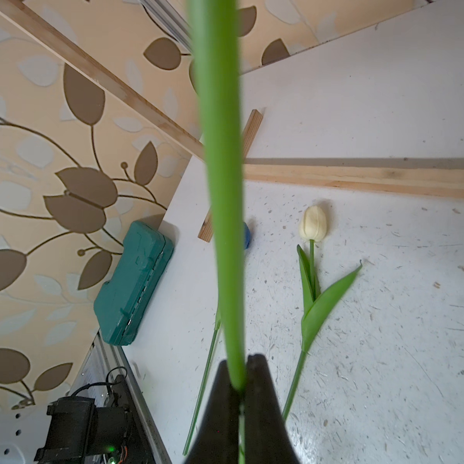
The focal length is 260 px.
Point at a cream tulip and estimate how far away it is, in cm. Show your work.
Position in the image: (313, 226)
Edge pixels: (313, 205), (313, 239)
Apparent size = 239 − 205 = 34 px
Physical size ≈ 4.0 cm
Distance = focal length × physical size / apparent size = 260 × 4.0 / 34 = 30.6 cm
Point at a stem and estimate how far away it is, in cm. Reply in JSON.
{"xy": [302, 355], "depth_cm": 29.9}
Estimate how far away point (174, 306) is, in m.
0.519
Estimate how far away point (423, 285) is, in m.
0.246
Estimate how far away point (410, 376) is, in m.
0.229
